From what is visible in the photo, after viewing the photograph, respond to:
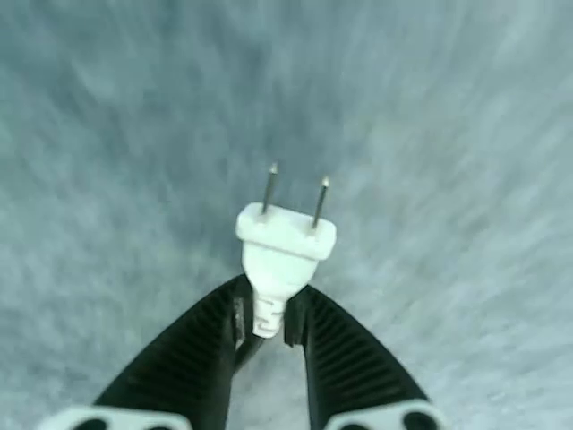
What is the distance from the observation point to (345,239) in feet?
0.390

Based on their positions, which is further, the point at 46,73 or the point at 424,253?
the point at 424,253

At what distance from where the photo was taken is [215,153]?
0.349ft

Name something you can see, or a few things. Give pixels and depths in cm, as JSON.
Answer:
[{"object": "white two-prong plug", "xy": [285, 240], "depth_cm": 9.7}]

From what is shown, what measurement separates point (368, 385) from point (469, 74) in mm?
72

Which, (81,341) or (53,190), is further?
(81,341)

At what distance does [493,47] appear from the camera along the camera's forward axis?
3.51 inches

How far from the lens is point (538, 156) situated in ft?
0.332

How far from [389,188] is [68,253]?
0.099m

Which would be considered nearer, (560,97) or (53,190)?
(560,97)

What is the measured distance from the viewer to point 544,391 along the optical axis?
14.9 cm

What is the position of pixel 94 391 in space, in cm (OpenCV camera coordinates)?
(-8.0, 6.9, 15.9)

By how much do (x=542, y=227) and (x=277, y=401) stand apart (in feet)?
0.363

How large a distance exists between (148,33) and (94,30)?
12 millimetres

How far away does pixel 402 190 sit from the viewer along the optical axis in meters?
0.108

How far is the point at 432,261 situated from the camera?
0.397 ft

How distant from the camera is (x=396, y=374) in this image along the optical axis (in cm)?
8.7

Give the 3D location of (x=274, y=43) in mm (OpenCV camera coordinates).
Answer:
(-5, -38, 90)
